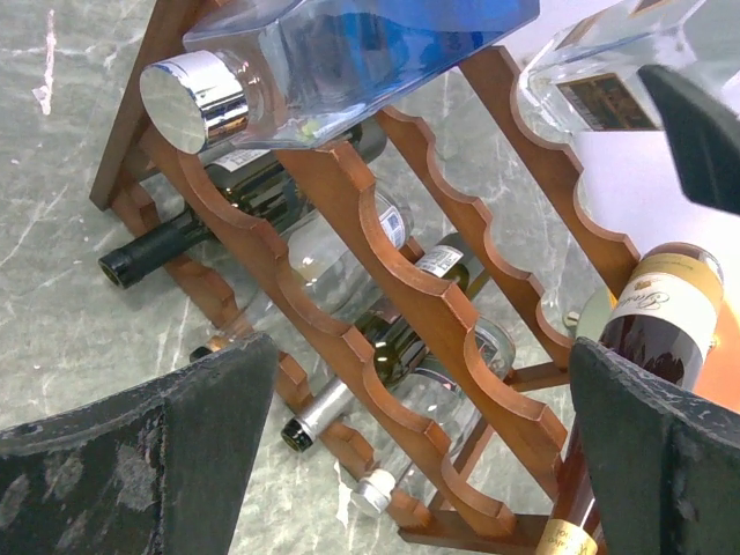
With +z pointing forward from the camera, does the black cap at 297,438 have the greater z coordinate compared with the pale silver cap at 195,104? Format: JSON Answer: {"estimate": "yes"}
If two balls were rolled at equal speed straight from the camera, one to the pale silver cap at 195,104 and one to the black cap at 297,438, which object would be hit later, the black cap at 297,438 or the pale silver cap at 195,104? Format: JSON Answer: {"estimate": "the black cap"}
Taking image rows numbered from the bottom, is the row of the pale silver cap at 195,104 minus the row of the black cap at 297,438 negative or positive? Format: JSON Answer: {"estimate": "positive"}
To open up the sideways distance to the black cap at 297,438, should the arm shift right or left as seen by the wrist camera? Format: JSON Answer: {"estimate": "right"}
